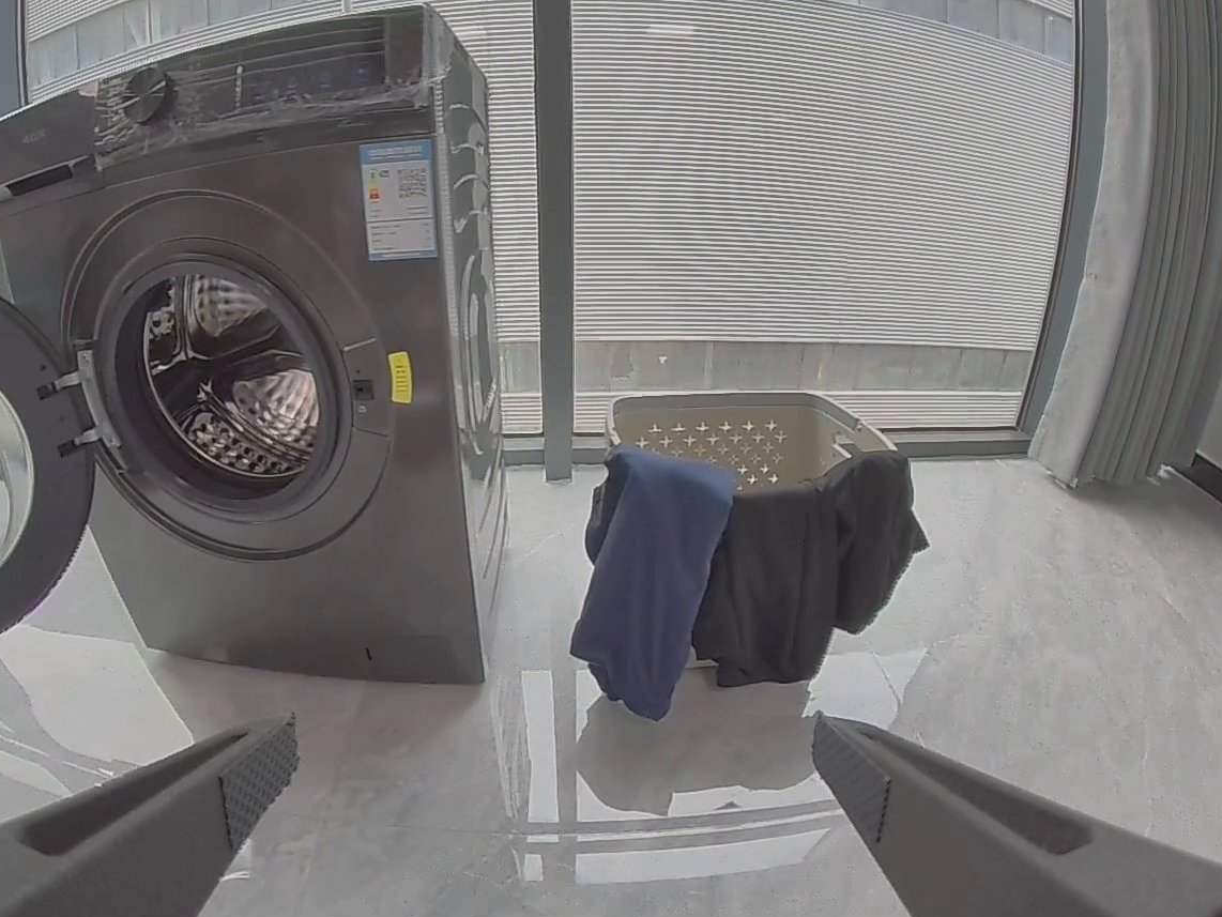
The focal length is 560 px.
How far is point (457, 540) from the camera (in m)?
0.646
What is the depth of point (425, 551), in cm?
65.5
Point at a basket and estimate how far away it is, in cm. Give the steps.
Pixel: (754, 433)
Edge pixels: (611, 441), (889, 441)
Size in the image = 889 - 611 = 278 px
Actual size ~ 41.3 cm
Distance from the camera = focal length * actual size / size in the image = 560 * 41.3 / 278 = 83.2 cm
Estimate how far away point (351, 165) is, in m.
0.467
